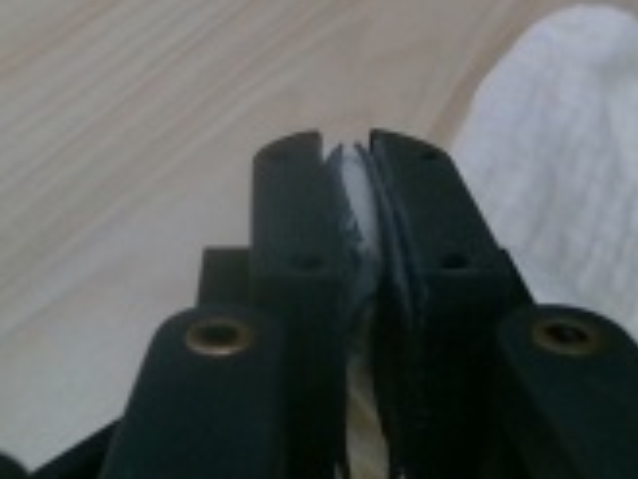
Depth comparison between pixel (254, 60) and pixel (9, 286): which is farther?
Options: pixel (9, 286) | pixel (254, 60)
pixel (254, 60)
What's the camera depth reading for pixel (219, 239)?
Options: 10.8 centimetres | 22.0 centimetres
22.0 centimetres
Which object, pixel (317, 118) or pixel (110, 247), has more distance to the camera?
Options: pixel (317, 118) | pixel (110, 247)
pixel (317, 118)
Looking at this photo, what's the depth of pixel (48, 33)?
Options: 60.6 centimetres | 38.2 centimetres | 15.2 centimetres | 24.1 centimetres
24.1 centimetres
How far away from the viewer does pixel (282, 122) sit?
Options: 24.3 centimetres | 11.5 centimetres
24.3 centimetres
